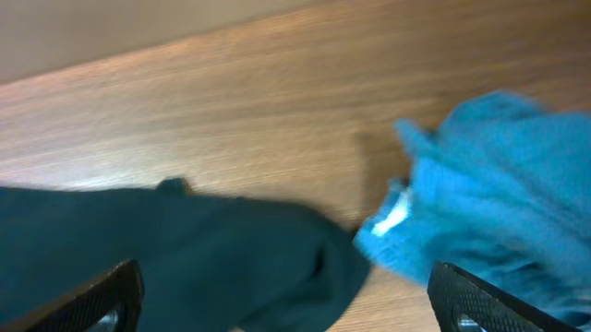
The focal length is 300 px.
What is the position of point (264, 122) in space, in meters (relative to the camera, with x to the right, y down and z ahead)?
(-0.028, -0.043, 0.296)

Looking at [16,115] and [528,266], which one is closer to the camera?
[528,266]

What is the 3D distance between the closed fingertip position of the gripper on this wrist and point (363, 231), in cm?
17.2

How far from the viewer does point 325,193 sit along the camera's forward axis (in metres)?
0.273

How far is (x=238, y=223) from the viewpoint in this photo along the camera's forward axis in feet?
0.904

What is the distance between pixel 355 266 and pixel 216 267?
123mm

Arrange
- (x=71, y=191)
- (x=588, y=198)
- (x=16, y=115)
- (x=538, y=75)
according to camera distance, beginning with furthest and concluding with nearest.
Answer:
(x=16, y=115)
(x=71, y=191)
(x=538, y=75)
(x=588, y=198)

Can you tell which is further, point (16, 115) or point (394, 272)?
point (16, 115)

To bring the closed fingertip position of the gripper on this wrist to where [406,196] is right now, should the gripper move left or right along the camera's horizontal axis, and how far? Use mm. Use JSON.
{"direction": "right", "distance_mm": 91}

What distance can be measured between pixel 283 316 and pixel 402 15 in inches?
12.20

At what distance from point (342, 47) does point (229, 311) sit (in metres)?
0.272

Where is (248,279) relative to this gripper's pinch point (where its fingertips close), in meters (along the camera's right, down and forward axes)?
(-0.038, 0.066, 0.167)

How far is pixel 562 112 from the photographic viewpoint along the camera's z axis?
263mm

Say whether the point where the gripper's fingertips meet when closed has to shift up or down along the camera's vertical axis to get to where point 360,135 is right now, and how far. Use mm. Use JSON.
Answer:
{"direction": "up", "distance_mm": 63}

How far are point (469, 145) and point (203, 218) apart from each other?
0.755 ft

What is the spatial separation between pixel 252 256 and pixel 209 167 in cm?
9.6

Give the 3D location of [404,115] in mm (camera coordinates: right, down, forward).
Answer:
(105, -47, 280)

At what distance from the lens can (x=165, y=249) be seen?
278 millimetres

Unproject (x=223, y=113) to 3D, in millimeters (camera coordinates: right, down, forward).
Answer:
(-69, -52, 304)

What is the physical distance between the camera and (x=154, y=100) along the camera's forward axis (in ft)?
1.041

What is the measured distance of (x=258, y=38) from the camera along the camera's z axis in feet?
1.043

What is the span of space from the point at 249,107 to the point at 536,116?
0.243 meters

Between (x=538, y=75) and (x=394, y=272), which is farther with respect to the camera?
(x=538, y=75)

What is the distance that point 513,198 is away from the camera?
0.638 feet

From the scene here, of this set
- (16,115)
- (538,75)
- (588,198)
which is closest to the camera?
(588,198)

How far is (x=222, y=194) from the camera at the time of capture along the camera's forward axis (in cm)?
28.6

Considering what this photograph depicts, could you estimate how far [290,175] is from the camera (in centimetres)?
28.1
